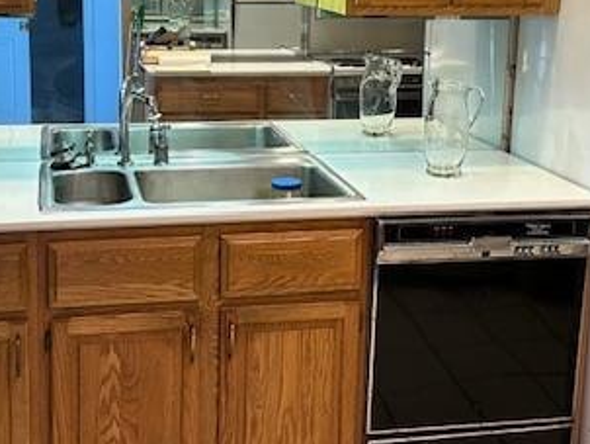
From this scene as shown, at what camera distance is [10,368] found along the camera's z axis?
2377 mm

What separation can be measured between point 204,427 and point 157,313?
13.3 inches

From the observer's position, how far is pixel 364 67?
3.18 meters

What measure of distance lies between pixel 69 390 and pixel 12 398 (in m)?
0.14

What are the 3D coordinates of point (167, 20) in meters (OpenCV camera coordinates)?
(-0.38, -0.60, 2.86)

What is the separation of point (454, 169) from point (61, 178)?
3.71 feet

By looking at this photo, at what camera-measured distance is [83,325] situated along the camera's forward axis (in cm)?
240

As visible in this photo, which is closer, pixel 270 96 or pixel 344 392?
pixel 344 392

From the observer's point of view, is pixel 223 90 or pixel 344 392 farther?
pixel 223 90

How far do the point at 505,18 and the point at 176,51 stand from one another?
1.03 meters

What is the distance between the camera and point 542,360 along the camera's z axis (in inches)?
109

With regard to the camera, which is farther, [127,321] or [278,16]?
[278,16]

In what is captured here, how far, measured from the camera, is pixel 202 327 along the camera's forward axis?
8.14 feet

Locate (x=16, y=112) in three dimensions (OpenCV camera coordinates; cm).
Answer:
(-85, -33, 294)

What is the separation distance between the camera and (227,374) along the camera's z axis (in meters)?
2.53

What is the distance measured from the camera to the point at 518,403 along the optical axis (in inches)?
109

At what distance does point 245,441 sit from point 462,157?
1.01 meters

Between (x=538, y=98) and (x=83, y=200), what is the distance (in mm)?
1402

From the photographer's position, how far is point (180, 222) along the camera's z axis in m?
2.37

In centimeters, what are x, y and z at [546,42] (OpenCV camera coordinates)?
(75, -53, 288)

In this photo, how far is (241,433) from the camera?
2588 millimetres
